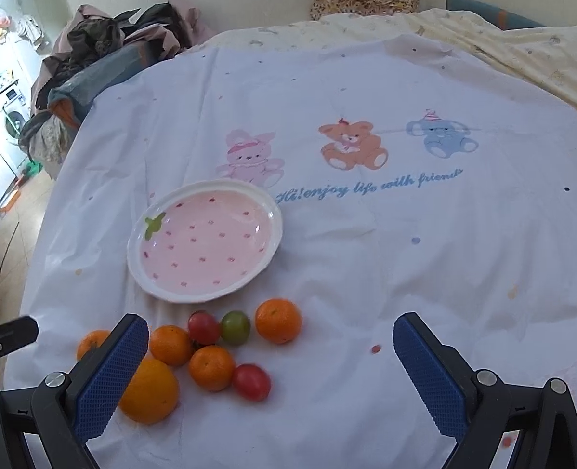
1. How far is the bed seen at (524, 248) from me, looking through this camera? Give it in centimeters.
Roughly 26.9 centimeters
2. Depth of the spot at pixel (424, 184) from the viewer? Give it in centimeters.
Roughly 37.2 centimeters
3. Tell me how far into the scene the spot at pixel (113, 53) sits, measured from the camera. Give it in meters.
Roughly 0.620 meters
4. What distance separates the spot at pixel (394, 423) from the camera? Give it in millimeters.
Roughly 192 millimeters
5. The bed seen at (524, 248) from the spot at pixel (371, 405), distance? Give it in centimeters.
Roughly 25.1 centimeters
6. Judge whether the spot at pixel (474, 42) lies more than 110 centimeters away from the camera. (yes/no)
No
